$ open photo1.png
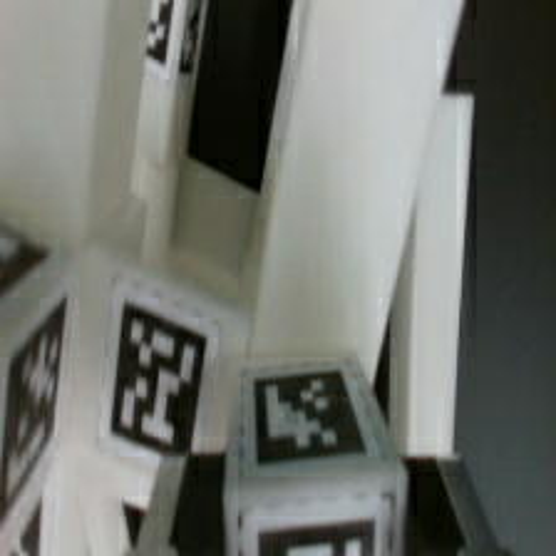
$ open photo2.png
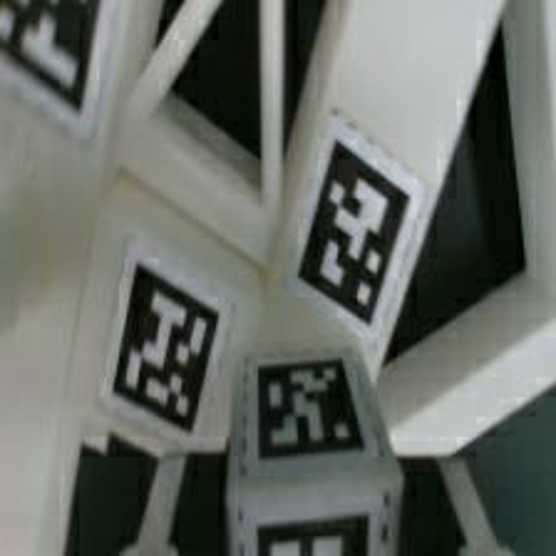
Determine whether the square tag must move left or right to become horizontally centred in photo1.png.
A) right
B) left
A
